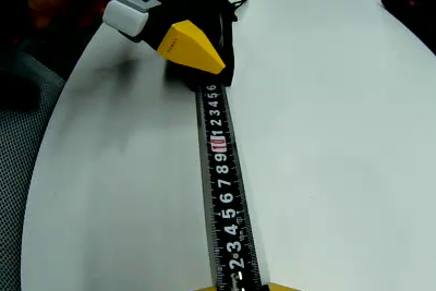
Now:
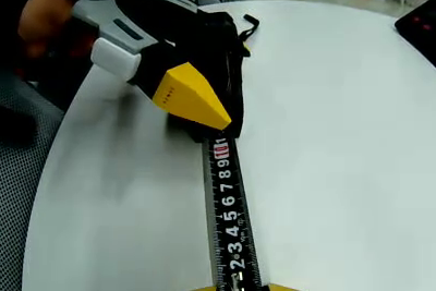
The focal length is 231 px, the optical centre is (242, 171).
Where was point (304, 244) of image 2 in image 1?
[290, 179]
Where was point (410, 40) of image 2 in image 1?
[396, 15]
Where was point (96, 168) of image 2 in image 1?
[97, 125]
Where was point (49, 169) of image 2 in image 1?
[51, 133]
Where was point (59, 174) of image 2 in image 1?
[60, 136]
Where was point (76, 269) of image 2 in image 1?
[76, 217]
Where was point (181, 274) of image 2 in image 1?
[176, 209]
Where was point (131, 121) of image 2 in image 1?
[129, 84]
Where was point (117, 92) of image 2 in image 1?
[115, 60]
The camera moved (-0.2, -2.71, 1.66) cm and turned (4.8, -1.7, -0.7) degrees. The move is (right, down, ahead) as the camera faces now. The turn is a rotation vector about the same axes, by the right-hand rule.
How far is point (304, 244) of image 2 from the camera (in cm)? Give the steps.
Match in image 1: (290, 179)
Lens distortion: too large to triangulate
Depth ≈ 13.6 cm
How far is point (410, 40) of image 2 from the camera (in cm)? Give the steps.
Match in image 1: (396, 15)
Lens distortion: too large to triangulate
Depth ≈ 28.6 cm
